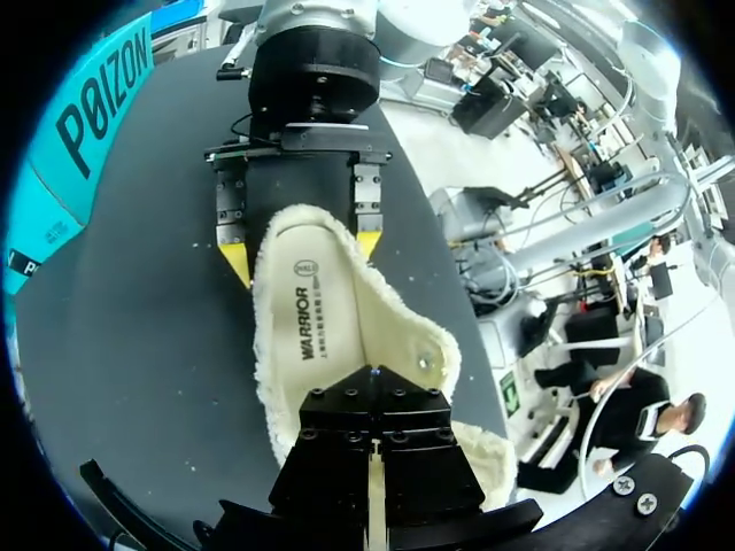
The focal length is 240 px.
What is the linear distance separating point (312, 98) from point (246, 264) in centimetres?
11.4

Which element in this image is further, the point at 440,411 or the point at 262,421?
the point at 262,421

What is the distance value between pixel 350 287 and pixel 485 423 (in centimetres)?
23.0

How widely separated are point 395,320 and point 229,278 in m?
0.137

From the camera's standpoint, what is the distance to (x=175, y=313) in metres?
0.145

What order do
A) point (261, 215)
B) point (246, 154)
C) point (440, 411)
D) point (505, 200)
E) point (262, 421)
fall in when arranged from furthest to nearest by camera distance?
point (505, 200) → point (261, 215) → point (262, 421) → point (246, 154) → point (440, 411)

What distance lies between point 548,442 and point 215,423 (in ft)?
7.196

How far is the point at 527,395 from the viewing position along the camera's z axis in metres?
1.318

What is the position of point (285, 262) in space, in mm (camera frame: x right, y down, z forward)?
(-63, -14, 163)

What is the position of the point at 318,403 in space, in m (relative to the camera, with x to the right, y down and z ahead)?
(-0.019, 0.042, 0.076)

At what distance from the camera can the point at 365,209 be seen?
17.5cm

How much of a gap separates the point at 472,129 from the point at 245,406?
7.429ft

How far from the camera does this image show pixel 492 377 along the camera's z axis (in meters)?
0.254

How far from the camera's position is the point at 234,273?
0.174 meters

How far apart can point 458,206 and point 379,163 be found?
0.882 metres

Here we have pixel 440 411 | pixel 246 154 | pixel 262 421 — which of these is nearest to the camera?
pixel 440 411

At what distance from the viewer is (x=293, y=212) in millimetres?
158

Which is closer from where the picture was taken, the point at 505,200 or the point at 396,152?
the point at 396,152

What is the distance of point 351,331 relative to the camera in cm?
17.6

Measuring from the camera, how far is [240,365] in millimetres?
159

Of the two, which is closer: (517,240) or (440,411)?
(440,411)

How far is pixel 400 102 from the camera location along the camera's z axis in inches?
57.16

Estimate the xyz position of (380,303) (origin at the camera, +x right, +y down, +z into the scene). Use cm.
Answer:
(0.4, 1.4, 15.6)
